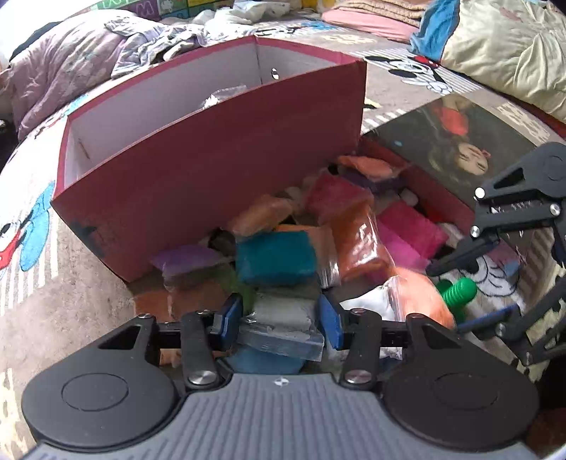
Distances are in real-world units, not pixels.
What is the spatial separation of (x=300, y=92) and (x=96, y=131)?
25.8 centimetres

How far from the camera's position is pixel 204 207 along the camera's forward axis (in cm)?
19.7

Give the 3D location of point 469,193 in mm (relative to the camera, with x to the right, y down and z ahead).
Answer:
(171, -38, 193)

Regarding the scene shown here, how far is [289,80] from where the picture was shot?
0.547 feet

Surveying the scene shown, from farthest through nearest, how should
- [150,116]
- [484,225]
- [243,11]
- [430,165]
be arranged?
[243,11], [150,116], [430,165], [484,225]

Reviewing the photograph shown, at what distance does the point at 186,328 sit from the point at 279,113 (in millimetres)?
158

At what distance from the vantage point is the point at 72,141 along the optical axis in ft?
0.684

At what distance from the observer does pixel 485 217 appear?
13.3 cm

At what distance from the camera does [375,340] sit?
0.080 m

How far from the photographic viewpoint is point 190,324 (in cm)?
9.4

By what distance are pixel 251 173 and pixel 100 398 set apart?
0.608ft

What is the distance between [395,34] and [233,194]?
3.001 feet

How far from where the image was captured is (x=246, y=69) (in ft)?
1.077

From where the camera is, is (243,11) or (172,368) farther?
(243,11)

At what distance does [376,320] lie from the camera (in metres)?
0.098

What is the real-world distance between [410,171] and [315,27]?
3.114ft

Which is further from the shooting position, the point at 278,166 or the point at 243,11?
the point at 243,11

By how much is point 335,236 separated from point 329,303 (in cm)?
7.2

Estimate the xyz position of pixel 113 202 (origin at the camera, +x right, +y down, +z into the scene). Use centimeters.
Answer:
(-10.8, -2.1, 14.5)

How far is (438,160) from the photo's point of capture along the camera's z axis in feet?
0.725

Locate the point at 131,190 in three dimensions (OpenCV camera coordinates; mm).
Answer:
(-96, -29, 148)

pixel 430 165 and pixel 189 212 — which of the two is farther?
pixel 430 165

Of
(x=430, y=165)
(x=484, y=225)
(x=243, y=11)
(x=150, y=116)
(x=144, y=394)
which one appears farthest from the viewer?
(x=243, y=11)
